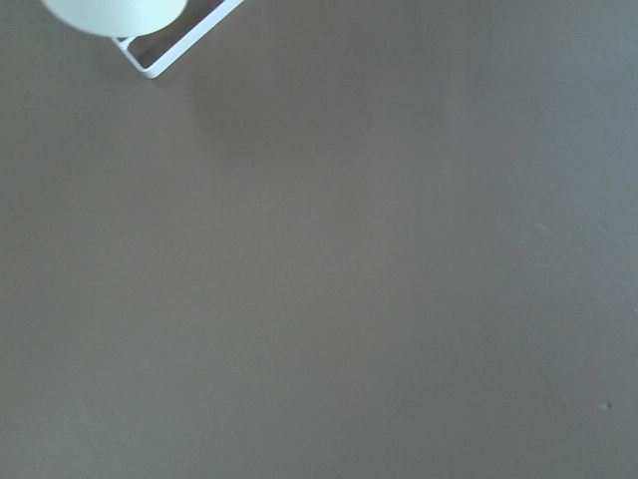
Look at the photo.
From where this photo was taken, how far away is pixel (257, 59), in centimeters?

32.9

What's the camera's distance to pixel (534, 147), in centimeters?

33.0

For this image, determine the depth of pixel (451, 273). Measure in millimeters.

330

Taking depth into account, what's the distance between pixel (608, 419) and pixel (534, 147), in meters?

0.202

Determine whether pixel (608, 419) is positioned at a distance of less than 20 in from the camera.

yes

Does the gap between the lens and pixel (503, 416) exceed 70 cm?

no

